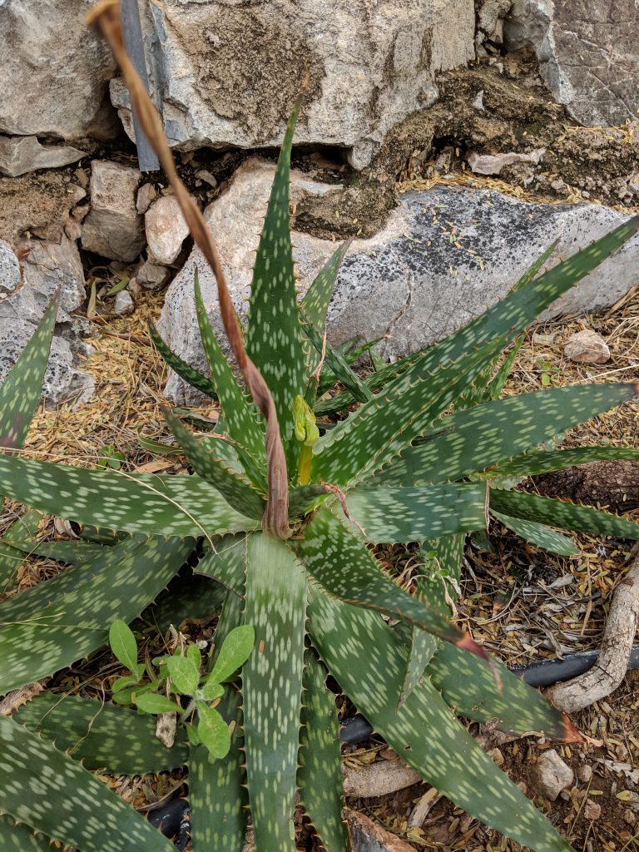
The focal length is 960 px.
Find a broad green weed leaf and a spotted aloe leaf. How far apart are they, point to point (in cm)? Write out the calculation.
Broad green weed leaf: at (213, 731), depth ≈ 78.7 cm
Spotted aloe leaf: at (277, 304), depth ≈ 81.0 cm
Gap across the image ≈ 35.8 cm
Depth gap = 81.0 - 78.7 = 2.3 cm
Total distance = √(gap across the image² + depth gap²) = √(35.8² + 2.3²) = 35.9 cm
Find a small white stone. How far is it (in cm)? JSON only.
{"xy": [165, 229], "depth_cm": 125.6}
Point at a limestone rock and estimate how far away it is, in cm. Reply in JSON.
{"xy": [113, 212], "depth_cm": 126.3}
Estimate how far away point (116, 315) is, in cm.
130.2
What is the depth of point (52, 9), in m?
1.125
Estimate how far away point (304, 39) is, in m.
1.188
